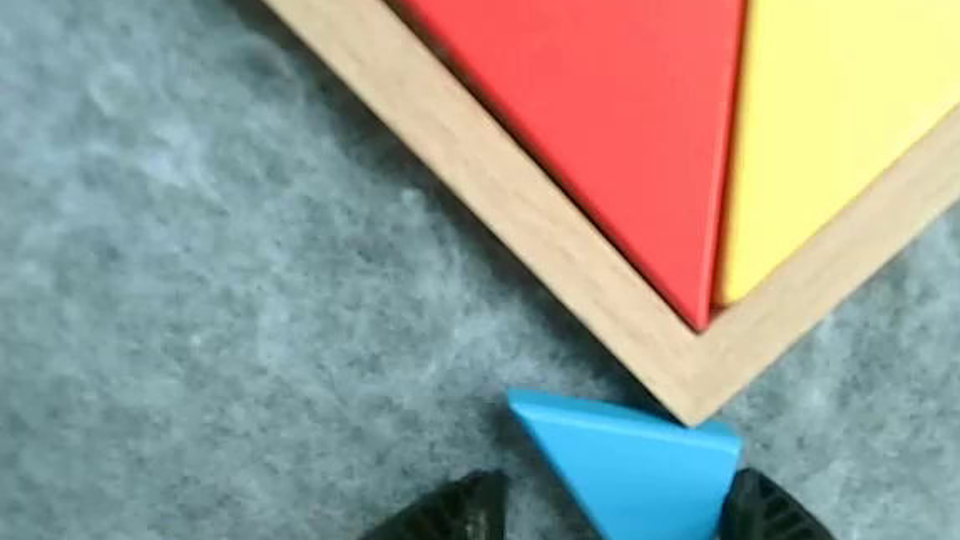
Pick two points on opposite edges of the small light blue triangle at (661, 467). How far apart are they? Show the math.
Physical span: about 2.4 cm
Edges: (588, 520), (723, 424)
Apparent span = sqrt((723 - 588)^2 + (520 - 424)^2) = 166 px
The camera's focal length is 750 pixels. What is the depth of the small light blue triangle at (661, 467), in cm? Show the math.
Depth = focal length * physical span / apparent span = 750 * 2.4 / 166 = 10.8 cm
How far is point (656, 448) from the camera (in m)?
0.103
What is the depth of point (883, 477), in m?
0.119
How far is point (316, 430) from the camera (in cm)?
11.2
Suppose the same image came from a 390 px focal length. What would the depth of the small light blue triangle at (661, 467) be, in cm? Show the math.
Depth = focal length * physical span / apparent span = 390 * 2.4 / 166 = 5.6 cm
